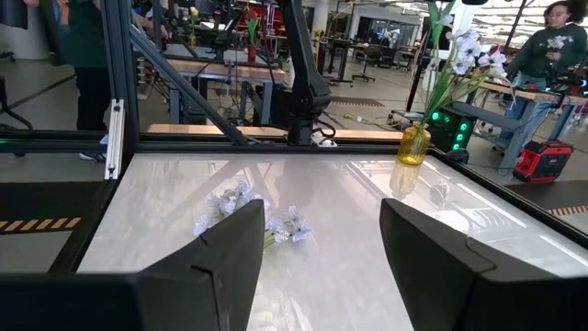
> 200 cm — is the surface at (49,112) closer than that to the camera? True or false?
False.
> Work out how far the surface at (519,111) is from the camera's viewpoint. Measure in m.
About 3.011 m.
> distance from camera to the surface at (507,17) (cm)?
About 363.7 cm.
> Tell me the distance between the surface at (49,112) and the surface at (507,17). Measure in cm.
About 518.7 cm.
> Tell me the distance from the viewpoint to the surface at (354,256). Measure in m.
About 0.398 m.
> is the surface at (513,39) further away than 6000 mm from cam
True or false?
False.
